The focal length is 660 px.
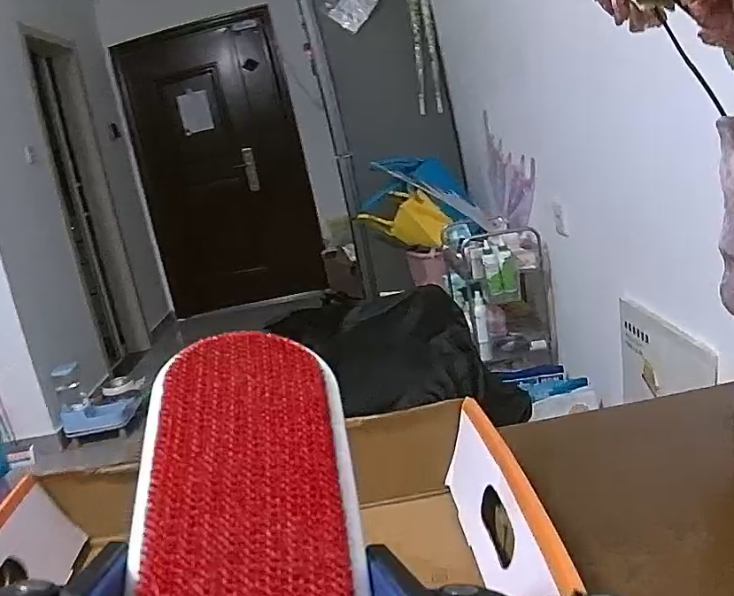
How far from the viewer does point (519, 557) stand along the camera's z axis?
0.994 ft

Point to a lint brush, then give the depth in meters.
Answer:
(247,534), 0.121 meters

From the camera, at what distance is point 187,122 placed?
4.420 metres

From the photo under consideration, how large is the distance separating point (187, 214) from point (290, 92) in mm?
1137

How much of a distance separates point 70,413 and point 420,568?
261.6 cm

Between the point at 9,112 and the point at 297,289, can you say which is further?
the point at 297,289

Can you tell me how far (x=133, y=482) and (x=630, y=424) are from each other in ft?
1.299

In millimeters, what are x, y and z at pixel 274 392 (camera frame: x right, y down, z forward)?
(-22, 23, 158)

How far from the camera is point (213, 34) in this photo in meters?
4.302

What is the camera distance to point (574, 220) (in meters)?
1.657

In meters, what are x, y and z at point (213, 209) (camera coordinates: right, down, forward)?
(-1.060, -0.639, 4.559)

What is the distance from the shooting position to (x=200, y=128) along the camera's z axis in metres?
4.439

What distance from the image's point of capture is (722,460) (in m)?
0.431

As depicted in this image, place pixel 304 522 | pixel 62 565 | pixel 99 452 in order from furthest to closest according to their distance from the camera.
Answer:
pixel 99 452, pixel 62 565, pixel 304 522

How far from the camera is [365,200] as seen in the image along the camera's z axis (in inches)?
113.30

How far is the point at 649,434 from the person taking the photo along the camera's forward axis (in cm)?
49.0

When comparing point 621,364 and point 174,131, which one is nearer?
point 621,364

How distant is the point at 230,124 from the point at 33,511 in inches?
170.63
